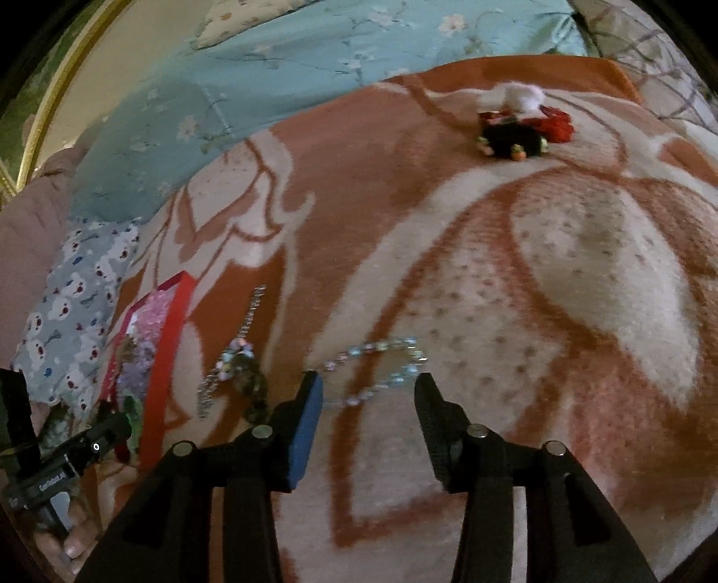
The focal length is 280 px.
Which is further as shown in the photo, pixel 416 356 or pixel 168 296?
pixel 168 296

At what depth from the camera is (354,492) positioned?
0.123 metres

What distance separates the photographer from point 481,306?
158 mm

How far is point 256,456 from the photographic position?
6.7 cm

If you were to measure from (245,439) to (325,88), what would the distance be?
55.6 centimetres

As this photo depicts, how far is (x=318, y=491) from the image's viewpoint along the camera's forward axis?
5.16 inches

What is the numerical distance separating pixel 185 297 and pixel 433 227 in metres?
0.340

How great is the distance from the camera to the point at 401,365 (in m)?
0.157

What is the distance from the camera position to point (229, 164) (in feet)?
1.467

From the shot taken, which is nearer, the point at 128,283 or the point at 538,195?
the point at 538,195

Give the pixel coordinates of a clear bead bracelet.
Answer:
(382, 367)

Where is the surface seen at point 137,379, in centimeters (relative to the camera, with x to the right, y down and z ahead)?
(-29.3, 9.1, 26.5)

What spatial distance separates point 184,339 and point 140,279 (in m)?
0.347

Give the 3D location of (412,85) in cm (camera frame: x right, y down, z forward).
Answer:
(8.3, -38.1, 35.5)

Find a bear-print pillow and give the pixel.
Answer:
(72, 309)

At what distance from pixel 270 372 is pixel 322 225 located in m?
0.170

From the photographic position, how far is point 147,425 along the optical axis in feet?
0.718

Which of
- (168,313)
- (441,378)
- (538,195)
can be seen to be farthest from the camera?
(168,313)

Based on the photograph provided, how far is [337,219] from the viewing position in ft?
0.952
